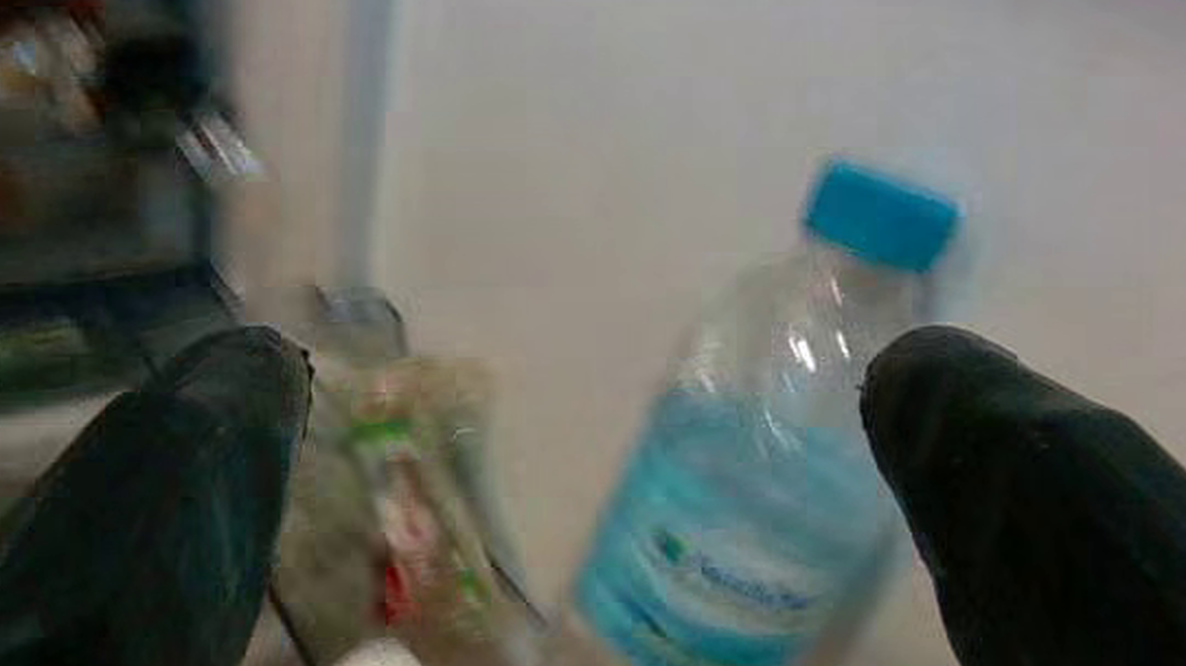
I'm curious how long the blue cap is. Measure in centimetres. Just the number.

2.9

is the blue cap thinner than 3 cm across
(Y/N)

Y

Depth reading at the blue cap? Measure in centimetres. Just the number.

18.4

